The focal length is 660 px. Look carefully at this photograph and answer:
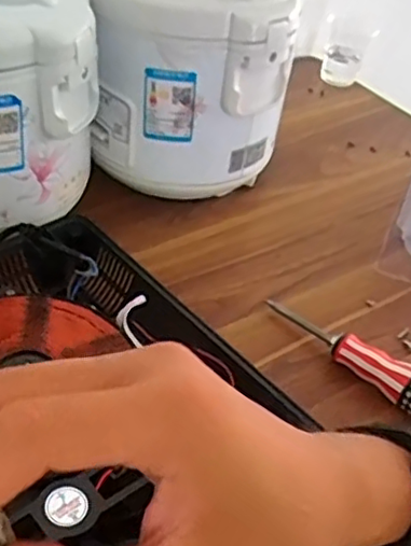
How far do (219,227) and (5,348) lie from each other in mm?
285

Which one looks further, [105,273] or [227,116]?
[227,116]

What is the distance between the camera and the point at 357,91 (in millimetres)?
949

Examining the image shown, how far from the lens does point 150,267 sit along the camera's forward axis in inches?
24.20

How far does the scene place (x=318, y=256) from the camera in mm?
649

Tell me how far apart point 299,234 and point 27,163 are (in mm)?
277

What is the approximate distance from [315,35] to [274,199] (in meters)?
0.42

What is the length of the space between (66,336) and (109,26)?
276 millimetres

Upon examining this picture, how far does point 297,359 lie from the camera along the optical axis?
0.55 metres

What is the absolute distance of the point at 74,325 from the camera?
0.48 meters

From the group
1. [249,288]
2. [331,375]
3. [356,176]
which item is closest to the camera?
[331,375]

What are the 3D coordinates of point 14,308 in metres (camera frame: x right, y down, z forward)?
(-0.143, 0.027, 0.481)

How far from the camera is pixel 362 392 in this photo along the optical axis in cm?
52.5

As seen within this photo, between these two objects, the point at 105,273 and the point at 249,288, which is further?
the point at 249,288

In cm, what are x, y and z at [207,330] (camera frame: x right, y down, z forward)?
(0.1, 4.3, 48.6)

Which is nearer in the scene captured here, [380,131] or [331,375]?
[331,375]

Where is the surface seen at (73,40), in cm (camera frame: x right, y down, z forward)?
(-10.1, -17.7, 51.2)

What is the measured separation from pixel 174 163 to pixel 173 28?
5.02 inches

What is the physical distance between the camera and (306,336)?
567mm

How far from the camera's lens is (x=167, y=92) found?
59.8cm

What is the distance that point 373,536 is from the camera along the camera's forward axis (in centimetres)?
21.9

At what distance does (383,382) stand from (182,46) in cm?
32.3

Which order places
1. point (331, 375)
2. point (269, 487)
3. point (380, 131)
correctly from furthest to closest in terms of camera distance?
point (380, 131), point (331, 375), point (269, 487)
